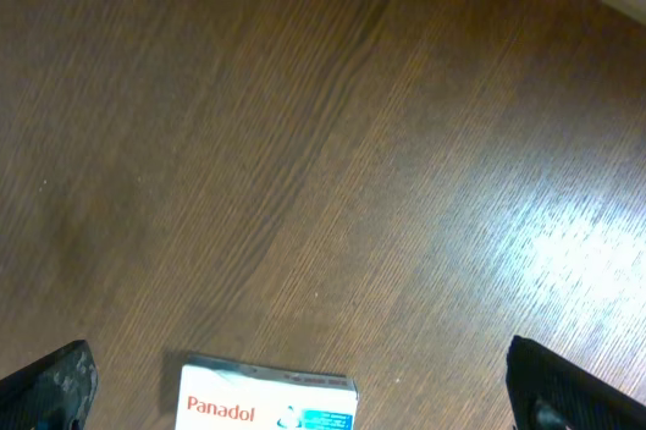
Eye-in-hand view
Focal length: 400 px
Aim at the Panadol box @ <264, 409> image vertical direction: down
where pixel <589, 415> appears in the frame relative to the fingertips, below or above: below
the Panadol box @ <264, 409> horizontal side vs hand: left
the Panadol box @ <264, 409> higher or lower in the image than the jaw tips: lower
